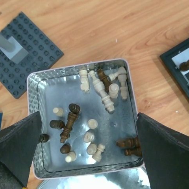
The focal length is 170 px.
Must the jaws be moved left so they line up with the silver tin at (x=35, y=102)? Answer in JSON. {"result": true}
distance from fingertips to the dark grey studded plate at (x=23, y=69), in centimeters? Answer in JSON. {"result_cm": 23.1}
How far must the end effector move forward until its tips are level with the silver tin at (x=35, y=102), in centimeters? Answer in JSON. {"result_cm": 10.1}
